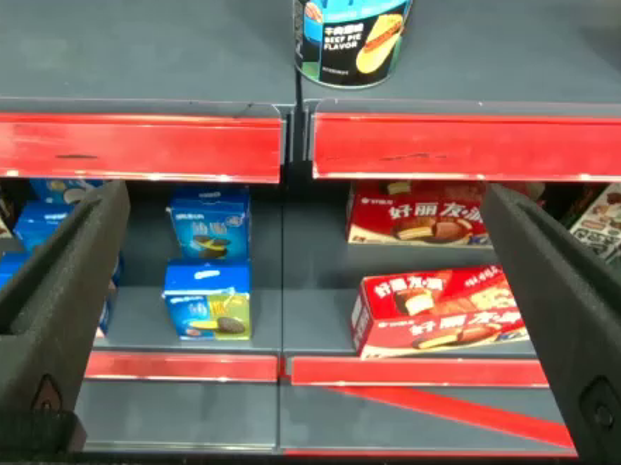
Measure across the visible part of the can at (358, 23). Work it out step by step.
True size ≈ 6.7 cm
Edges: (295, 23), (404, 23)
Size in the image = 404 - 295 = 109 px
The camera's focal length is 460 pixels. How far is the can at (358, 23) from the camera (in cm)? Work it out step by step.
Distance from the camera = focal length * true size / size in the image = 460 * 6.7 / 109 = 28.3 cm
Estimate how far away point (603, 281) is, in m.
0.088
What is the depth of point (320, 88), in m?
0.307
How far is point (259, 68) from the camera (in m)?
0.314
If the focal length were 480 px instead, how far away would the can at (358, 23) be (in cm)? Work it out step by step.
Distance from the camera = focal length * true size / size in the image = 480 * 6.7 / 109 = 29.5 cm
